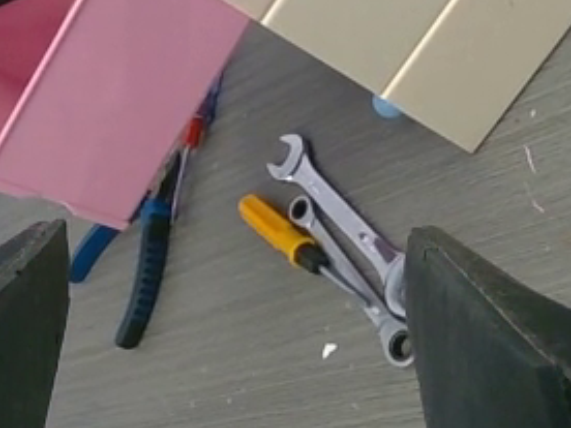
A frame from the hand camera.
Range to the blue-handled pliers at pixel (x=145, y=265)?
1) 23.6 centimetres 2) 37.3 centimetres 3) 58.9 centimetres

3)

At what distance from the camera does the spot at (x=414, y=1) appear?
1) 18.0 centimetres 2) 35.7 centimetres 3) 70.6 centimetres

2)

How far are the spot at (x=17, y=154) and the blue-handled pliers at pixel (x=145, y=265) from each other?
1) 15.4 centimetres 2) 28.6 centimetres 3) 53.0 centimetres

2)

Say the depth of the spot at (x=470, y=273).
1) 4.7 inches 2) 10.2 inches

1)

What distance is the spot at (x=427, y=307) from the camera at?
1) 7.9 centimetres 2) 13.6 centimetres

2)

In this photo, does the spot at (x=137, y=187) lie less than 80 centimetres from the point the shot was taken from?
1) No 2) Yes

2)

